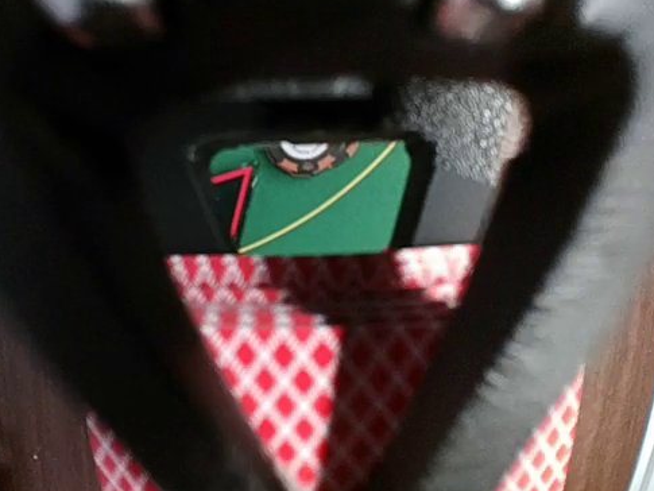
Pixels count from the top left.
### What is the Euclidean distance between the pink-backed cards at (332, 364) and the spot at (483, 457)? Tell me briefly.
About 0.6 inches apart.

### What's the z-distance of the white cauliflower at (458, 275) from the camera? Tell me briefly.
I don't see any white cauliflower in this image.

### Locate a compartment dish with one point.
No compartment dish in view, so I can't say.

